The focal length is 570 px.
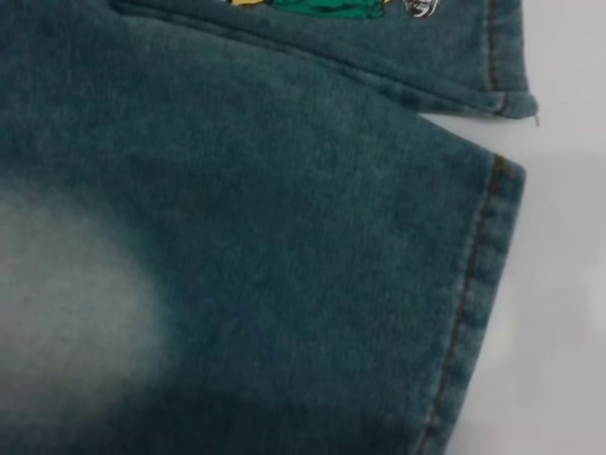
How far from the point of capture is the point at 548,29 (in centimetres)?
26.1

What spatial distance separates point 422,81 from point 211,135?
0.09 meters

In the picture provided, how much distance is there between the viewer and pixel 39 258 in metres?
0.23

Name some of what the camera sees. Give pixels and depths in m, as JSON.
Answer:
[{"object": "stitched hem", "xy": [473, 285], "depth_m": 0.239}]

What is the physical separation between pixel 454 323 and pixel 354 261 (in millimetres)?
48

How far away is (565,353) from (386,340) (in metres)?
0.07

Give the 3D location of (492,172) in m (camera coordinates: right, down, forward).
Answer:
(0.079, -0.024, 0.249)

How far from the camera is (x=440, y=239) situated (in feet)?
0.80

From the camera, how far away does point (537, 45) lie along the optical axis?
259 mm

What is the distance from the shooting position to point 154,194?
0.792ft

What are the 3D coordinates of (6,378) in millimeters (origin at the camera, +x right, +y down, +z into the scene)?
(-115, 57, 220)

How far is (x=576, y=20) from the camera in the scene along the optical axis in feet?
0.87

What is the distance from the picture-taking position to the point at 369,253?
24.0cm

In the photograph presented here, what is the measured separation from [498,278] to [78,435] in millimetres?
177

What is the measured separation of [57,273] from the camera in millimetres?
232
